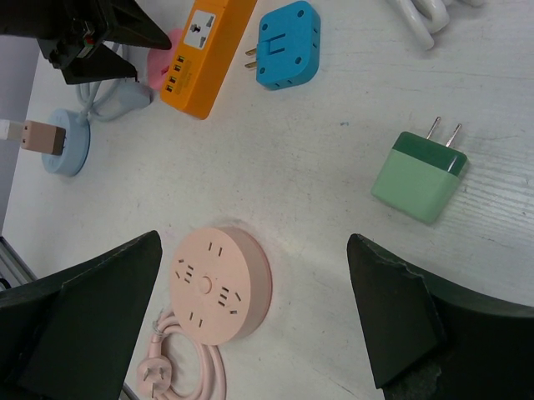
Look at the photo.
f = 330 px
If the photo were rotated 90 degrees clockwise, which would be further left: the round pink socket or the green adapter? The round pink socket
Loading items starting from the right side of the image, is the green adapter loaded before or after the round pink socket? Before
A person faces the camera. To push the round pink socket toward the green adapter, which way should they slide it, their left or right? Left
